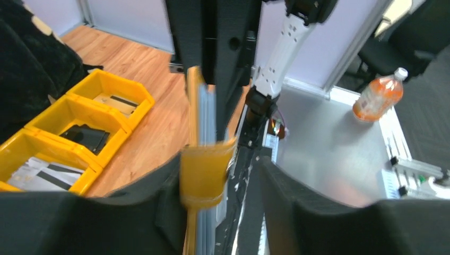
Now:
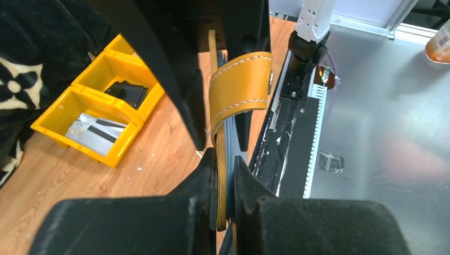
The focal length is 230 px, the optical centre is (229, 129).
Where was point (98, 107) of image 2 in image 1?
[52, 151]
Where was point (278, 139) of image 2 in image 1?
[237, 186]
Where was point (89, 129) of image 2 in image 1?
[39, 175]
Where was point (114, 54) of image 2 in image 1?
[77, 99]
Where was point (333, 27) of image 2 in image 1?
[283, 86]
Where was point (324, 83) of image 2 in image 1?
[276, 134]
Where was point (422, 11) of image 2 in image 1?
[350, 75]
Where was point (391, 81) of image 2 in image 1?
[329, 133]
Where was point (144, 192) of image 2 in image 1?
hidden
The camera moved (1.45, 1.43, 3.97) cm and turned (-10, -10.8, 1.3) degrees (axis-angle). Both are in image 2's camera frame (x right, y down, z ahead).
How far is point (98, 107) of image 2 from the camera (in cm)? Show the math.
Match in image 1: (52, 151)
Lens distortion: small
With the camera's turn undone = (52, 151) rotated by (10, 10.8, -1.3) degrees = (113, 114)
Shift in x = 113 - 98 = 15 px
Pixels from centre = 113 - 229 = -116 px
Depth = (focal length * move right - pixels from centre * move ahead) / shift = (230 * 1.45 - (-116) * 3.97) / 15 = (333.5 - (-460.52)) / 15 = 794.02 / 15 = 52.9 cm
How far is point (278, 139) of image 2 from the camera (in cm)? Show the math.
Match in image 1: (237, 186)
Lens distortion: small
With the camera's turn undone = (237, 186) rotated by (10, 10.8, -1.3) degrees = (281, 145)
Shift in y = 145 - 139 = 6 px, too small to triangulate
Depth by eye ~ 54.4 cm
